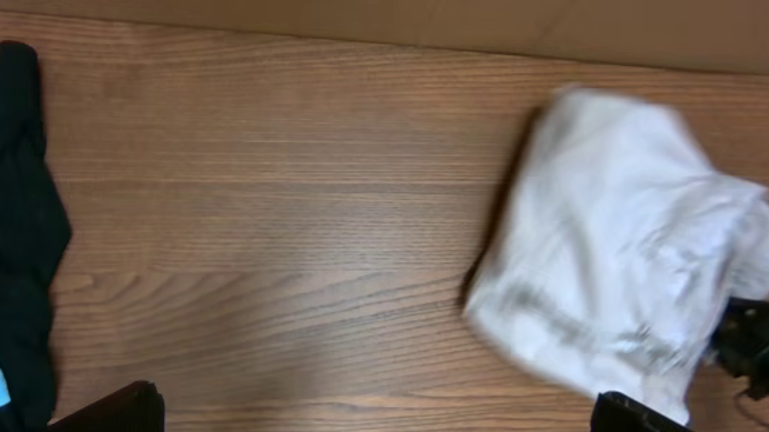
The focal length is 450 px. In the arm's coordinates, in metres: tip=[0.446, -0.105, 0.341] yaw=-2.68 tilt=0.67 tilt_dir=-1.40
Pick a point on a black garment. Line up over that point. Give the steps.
Black garment: at (2, 221)
Going straight down, the gripper lands at: (297, 347)
Offset right in the picture ~ -0.252 m
Offset up in the picture ~ 0.103 m
Picture right, in the arm's axes = (cos(yaw), sin(yaw)) = (cos(-2.68), sin(-2.68)) = (-0.895, -0.445)
Picture up, in the arm's axes = (-sin(yaw), cos(yaw)) = (0.445, -0.895)
Move = offset right * picture right + offset up * picture up = -0.252 * (-0.895, -0.445) + 0.103 * (0.445, -0.895) = (0.271, 0.020) m
Target = tip + move = (0.446, -0.105) + (0.271, 0.020) = (0.717, -0.085) m
Length of the move = sqrt(0.271**2 + 0.020**2) = 0.272 m
Lined up before moving (within 0.02 m)? 0.272 >= 0.02, so no
